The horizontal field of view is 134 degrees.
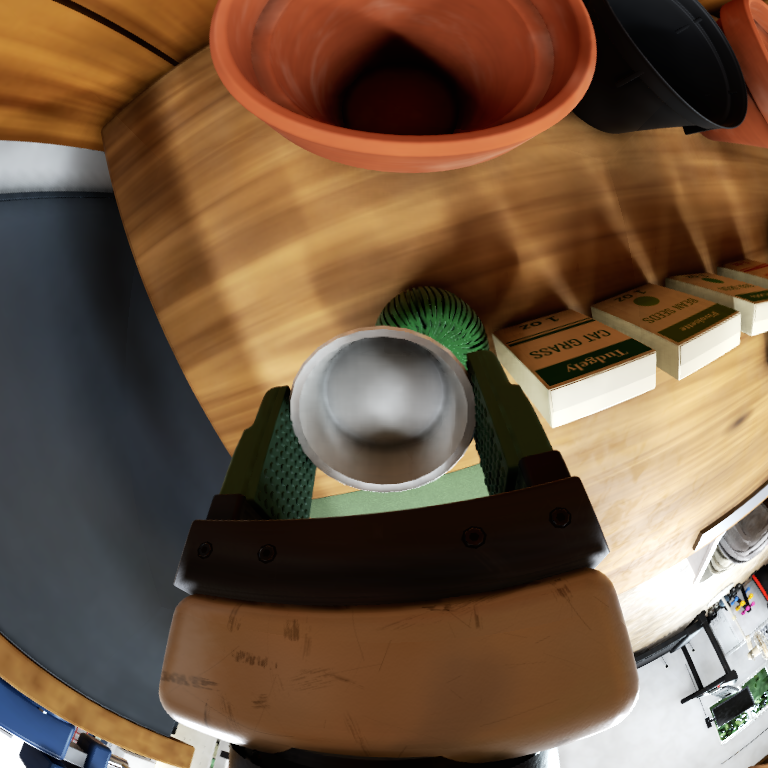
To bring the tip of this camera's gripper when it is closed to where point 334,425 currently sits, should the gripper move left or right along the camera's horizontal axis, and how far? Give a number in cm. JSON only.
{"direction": "left", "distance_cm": 2.2}

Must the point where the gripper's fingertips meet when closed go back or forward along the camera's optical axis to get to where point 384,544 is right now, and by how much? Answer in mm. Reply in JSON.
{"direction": "back", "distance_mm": 72}

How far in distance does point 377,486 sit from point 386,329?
0.216ft

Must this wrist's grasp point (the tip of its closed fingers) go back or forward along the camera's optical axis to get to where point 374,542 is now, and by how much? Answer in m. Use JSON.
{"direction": "back", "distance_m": 0.071}

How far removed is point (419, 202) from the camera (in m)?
0.214

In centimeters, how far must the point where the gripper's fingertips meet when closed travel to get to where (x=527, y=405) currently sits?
5.9

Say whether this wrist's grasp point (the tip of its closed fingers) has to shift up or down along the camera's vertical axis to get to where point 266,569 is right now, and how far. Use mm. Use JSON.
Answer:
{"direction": "down", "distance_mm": 30}

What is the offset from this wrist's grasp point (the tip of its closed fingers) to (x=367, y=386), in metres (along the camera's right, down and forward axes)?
(-0.007, -0.008, 0.005)

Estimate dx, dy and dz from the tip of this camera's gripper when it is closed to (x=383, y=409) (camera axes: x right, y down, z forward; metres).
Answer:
(0.000, 0.002, 0.010)

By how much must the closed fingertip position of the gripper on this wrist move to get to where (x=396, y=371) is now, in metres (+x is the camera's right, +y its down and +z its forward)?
(0.005, -0.014, 0.002)

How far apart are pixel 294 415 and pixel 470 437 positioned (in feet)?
0.217

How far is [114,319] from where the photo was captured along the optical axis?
0.347m

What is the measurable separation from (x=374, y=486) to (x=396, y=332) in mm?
65

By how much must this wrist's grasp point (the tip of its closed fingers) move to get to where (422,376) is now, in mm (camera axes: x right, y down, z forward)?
(16, -12, 3)

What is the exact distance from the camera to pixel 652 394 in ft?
0.879

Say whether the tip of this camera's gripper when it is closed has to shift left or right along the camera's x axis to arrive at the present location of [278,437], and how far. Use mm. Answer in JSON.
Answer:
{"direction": "left", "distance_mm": 36}

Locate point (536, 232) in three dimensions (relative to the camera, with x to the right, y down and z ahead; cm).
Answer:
(11.8, -11.7, 21.7)

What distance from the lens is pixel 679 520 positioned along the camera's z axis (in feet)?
1.166

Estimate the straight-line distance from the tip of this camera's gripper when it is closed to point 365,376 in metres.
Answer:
0.015

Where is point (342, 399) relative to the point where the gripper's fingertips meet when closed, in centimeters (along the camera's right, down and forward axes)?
(-1.8, -0.2, 0.8)
